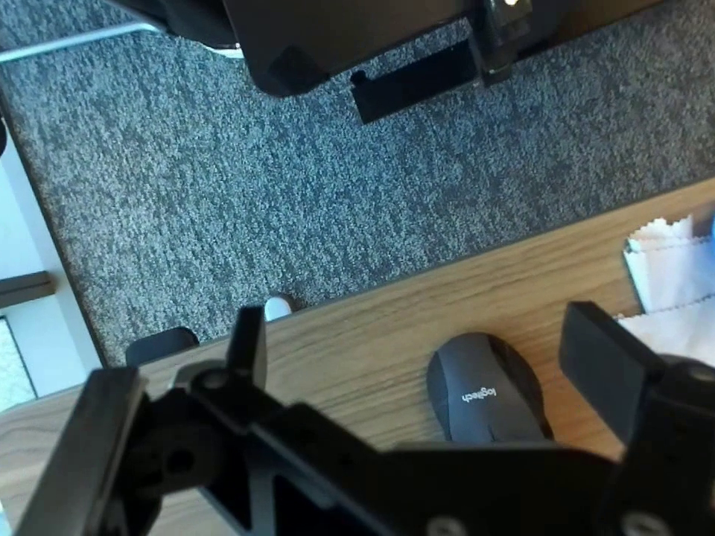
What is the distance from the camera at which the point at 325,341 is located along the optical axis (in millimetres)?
393

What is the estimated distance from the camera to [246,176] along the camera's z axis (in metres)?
1.155

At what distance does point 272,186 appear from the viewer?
114.9 centimetres

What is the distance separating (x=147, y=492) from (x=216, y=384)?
0.025 m

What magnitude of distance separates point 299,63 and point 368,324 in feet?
0.602

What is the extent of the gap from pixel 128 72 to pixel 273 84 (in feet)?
3.161

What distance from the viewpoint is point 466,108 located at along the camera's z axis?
1061mm

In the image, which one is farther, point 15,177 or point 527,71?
point 15,177

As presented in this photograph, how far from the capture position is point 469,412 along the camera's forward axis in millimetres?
345

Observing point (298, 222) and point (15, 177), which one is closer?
point (298, 222)

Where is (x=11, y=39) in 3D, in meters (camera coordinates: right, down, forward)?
(-0.797, -0.529, 1.204)

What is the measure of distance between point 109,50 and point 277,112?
41.4 cm

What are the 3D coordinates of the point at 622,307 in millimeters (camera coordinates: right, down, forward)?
(165, 24, 355)

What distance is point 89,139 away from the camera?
120.2 centimetres

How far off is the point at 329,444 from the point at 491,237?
1027 mm

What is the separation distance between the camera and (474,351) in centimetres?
35.6

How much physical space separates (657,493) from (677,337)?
0.309 metres

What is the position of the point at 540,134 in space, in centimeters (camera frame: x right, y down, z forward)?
(33.7, -24.8, 104.1)

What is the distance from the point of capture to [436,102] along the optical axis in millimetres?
1070

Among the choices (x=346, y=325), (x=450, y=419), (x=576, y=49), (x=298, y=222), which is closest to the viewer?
(x=450, y=419)

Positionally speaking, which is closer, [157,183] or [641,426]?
[641,426]

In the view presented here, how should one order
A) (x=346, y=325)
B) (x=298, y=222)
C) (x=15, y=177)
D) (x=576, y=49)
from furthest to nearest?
(x=15, y=177)
(x=298, y=222)
(x=576, y=49)
(x=346, y=325)

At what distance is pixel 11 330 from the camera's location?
4.251ft
